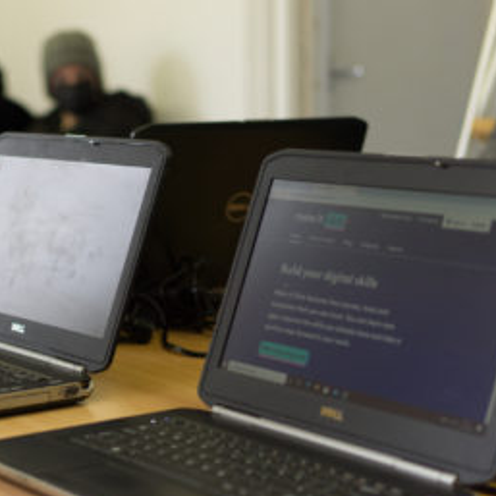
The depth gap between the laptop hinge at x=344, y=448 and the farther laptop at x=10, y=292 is 0.37 meters.
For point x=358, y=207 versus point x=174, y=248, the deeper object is point x=174, y=248.
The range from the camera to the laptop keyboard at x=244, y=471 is 1.49 meters.
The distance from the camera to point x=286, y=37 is 4.15 meters.
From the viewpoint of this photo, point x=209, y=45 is 4.37 meters away.
